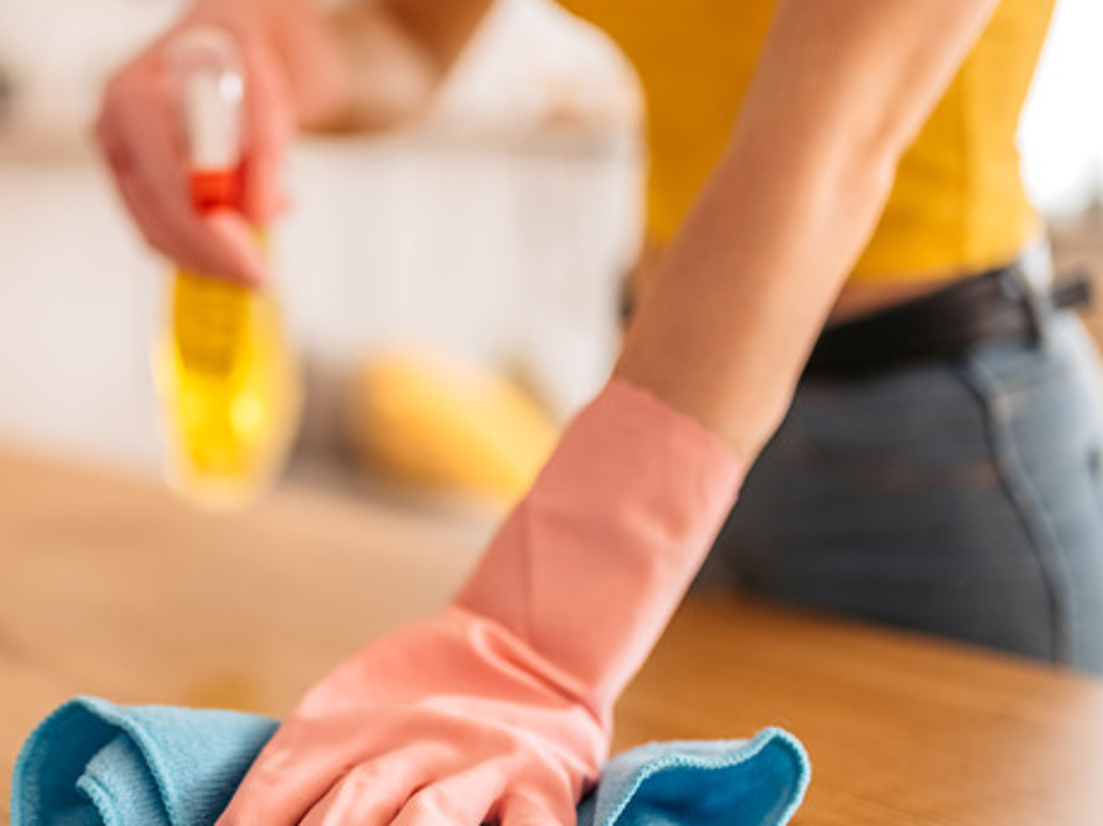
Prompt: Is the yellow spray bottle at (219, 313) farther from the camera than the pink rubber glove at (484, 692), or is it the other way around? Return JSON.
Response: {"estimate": "yellow spray bottle"}

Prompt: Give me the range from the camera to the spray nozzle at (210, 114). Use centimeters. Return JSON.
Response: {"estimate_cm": 112.8}

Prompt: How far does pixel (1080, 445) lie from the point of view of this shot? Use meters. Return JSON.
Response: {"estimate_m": 1.272}

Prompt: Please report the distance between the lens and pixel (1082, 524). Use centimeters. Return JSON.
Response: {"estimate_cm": 127.1}

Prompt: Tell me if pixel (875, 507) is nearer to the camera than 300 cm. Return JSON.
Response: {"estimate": true}

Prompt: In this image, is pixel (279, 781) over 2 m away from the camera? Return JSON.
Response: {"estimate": false}

